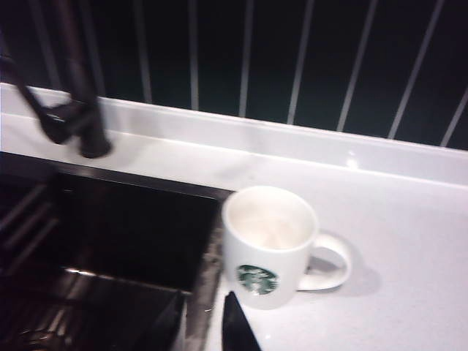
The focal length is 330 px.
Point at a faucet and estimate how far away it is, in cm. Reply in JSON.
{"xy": [75, 117], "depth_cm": 45.1}
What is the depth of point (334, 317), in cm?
32.8
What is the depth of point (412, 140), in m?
0.52
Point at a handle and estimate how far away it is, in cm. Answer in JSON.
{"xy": [311, 281], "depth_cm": 33.6}
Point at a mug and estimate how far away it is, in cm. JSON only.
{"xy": [287, 239], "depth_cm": 32.7}
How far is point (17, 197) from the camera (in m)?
0.45
